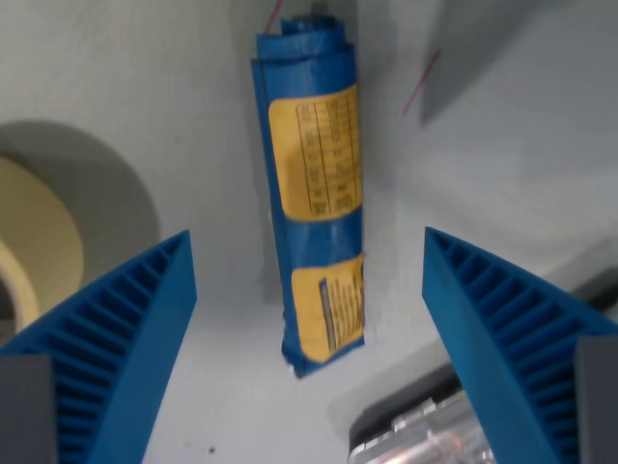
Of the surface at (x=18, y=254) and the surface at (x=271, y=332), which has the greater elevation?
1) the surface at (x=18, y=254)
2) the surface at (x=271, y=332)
1

